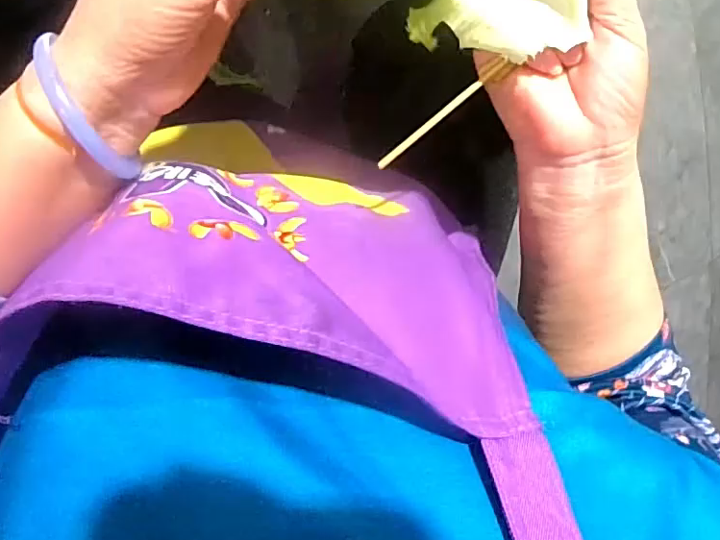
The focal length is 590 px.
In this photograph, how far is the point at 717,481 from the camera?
0.20 m

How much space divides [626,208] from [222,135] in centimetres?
27.9

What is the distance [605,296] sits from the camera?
0.30 m

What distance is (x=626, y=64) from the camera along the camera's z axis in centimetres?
23.1

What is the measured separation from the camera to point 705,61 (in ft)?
3.63

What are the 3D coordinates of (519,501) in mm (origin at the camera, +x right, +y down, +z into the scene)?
(49, 77, 179)

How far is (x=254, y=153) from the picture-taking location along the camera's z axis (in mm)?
414

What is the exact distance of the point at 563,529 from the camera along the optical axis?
17.4 cm

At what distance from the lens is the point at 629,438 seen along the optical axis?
0.714 ft

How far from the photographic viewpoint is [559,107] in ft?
0.81

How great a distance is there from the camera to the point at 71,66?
0.637 feet

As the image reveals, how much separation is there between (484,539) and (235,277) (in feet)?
0.38

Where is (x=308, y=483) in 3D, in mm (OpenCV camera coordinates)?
(-17, 65, 172)

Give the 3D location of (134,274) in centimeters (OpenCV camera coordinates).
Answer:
(-6.2, 0.3, 15.5)
